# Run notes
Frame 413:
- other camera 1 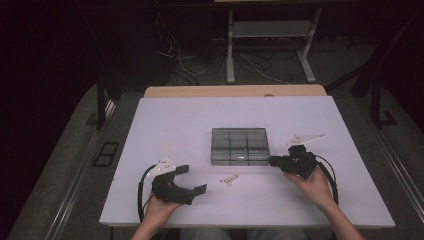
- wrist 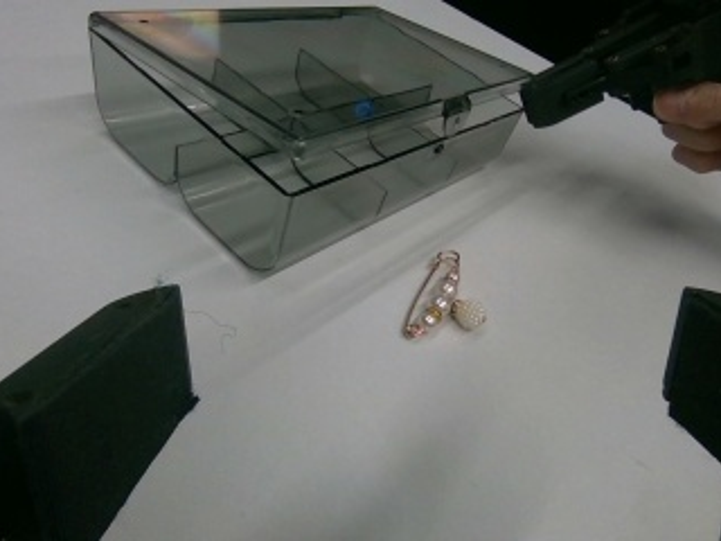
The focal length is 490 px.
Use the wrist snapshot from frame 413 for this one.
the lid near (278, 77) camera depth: 28.8 centimeters
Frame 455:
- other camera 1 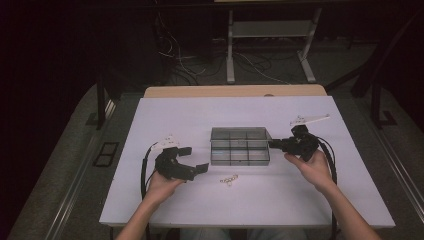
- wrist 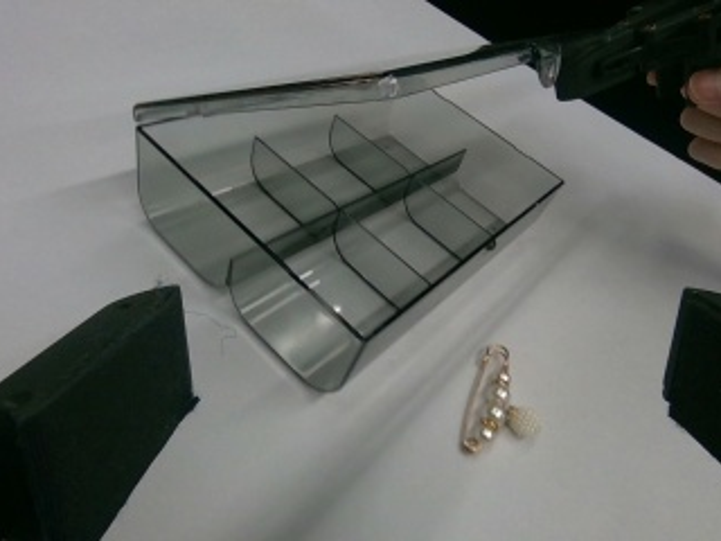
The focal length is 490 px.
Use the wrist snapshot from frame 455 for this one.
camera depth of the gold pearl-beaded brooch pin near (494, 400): 19.9 centimeters
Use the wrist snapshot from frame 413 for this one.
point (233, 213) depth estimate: 18.5 centimeters
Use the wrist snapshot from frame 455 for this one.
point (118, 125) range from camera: 25.4 centimeters
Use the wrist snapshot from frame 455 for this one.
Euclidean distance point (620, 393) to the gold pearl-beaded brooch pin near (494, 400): 7.9 centimeters
